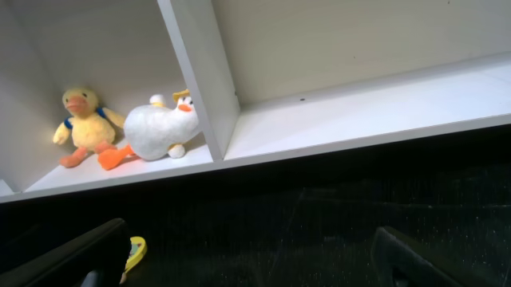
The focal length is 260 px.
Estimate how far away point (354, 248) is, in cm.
27.3
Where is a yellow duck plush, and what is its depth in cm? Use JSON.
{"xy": [88, 127], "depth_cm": 43.0}
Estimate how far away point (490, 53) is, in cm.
42.6
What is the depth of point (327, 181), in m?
0.38
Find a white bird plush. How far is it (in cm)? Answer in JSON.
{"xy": [160, 127], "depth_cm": 34.0}
